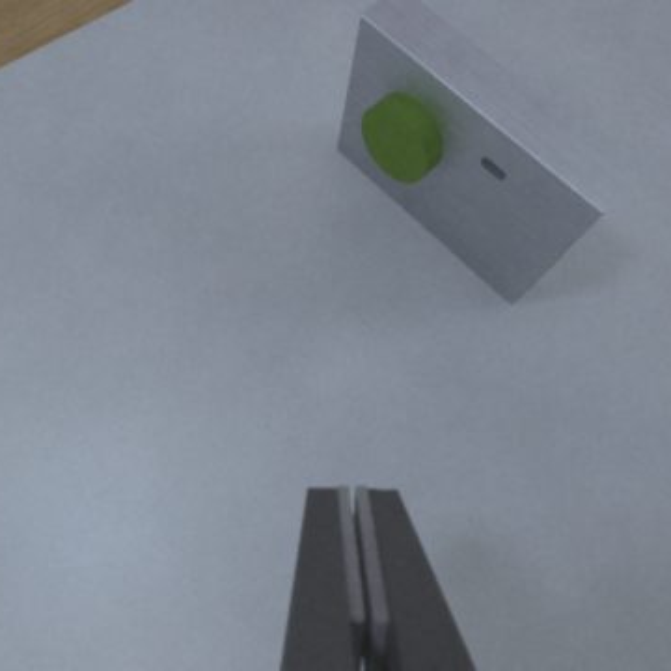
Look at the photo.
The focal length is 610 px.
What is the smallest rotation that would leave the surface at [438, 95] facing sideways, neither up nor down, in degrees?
0
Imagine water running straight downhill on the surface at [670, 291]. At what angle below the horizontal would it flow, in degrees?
0
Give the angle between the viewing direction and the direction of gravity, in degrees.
21
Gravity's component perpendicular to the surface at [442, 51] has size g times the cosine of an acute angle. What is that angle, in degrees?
0
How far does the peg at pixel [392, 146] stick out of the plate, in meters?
0.009
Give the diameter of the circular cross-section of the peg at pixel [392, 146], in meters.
0.032
